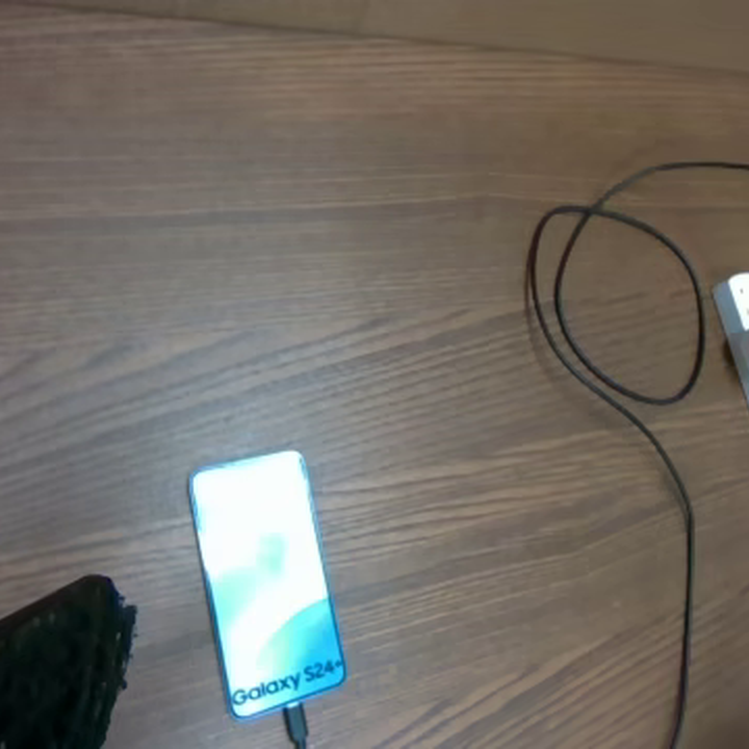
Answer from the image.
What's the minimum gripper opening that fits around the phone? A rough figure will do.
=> 7 centimeters
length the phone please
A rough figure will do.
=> 16 centimeters
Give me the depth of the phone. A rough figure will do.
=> 44 centimeters
